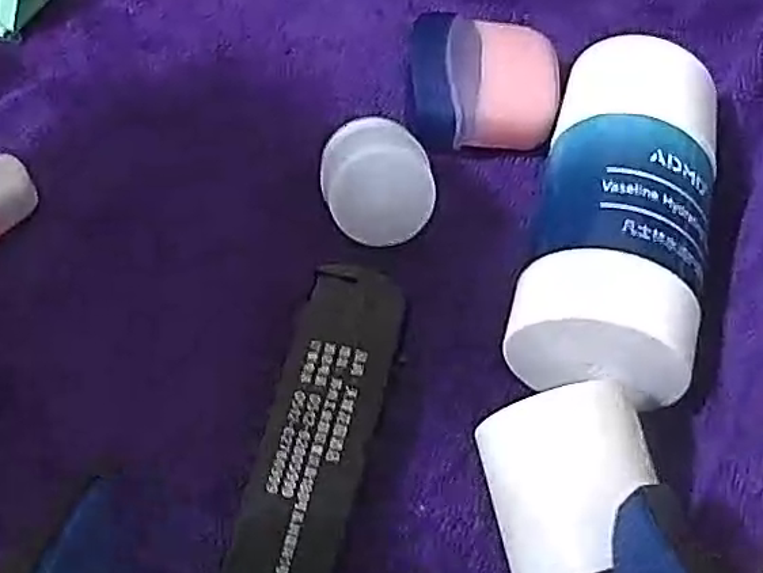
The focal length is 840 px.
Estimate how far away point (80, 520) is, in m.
0.10
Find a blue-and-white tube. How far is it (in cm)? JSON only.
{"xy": [618, 224], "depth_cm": 14.4}
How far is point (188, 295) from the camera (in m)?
0.18
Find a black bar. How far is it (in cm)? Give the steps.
Pixel: (312, 469)
Opposite edges: (258, 452), (363, 480)
Apparent span = √((363 - 258)² + (480 - 452)²) = 109 px
True span ≈ 2.0 cm
Depth = focal length · true span / apparent span = 840 · 2.0 / 109 = 15.4 cm
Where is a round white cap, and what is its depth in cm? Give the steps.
Pixel: (380, 183)
Opposite edges: (356, 119), (398, 244)
Apparent span = √((398 - 356)² + (244 - 119)²) = 132 px
True span ≈ 2.8 cm
Depth = focal length · true span / apparent span = 840 · 2.8 / 132 = 17.8 cm
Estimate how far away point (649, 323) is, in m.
0.13
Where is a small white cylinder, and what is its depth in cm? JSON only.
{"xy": [564, 482], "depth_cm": 12.8}
